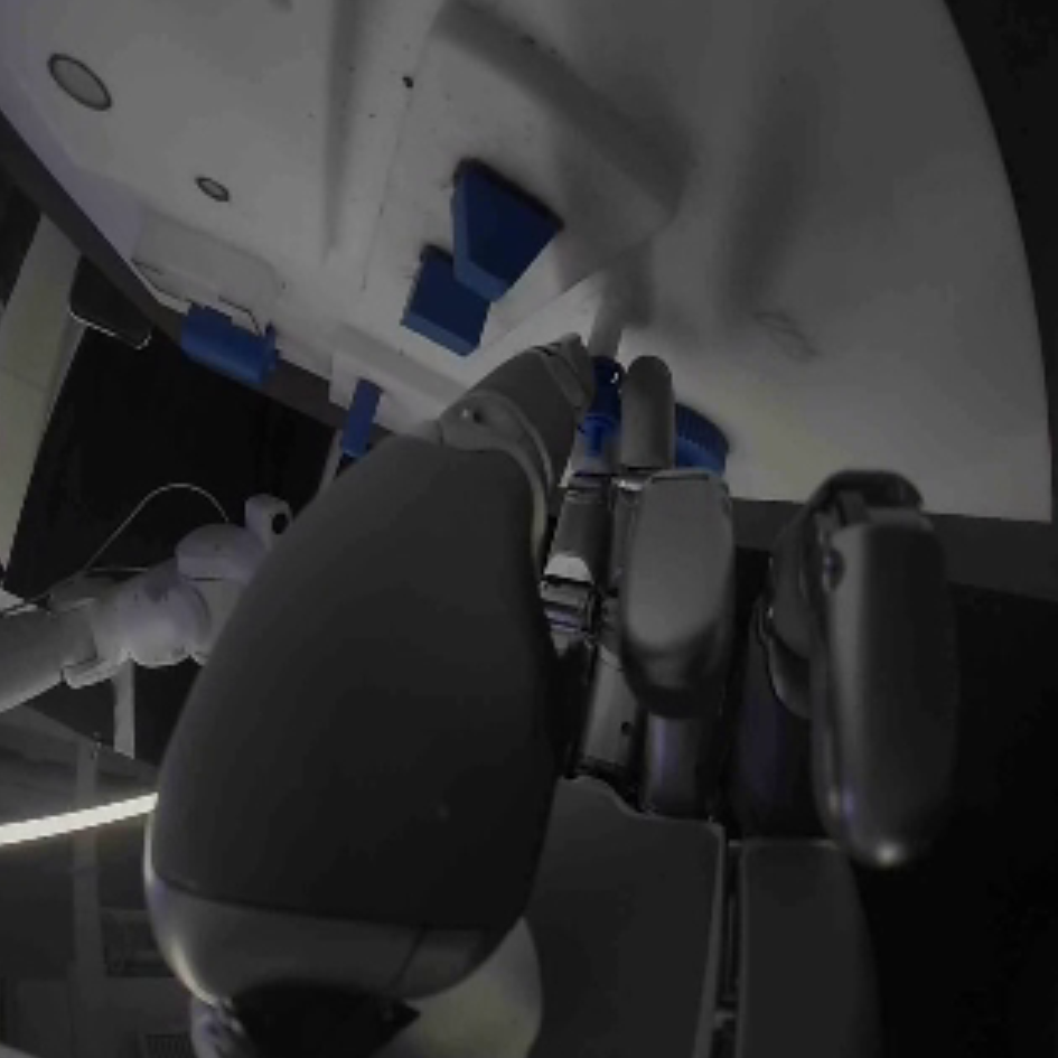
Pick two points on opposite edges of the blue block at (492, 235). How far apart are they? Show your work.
Physical size ≈ 1.7 cm
Endpoints: (455, 205), (528, 264)
Apparent size = √((528 - 455)² + (264 - 205)²) = 94 px
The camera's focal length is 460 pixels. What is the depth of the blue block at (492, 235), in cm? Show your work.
Distance = focal length · physical size / apparent size = 460 · 1.7 / 94 = 8.3 cm
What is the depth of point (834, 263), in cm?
7.3
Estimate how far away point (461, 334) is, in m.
0.121
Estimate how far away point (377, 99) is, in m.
0.084
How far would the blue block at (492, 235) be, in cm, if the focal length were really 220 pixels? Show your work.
Distance = focal length · physical size / apparent size = 220 · 1.7 / 94 = 4.0 cm
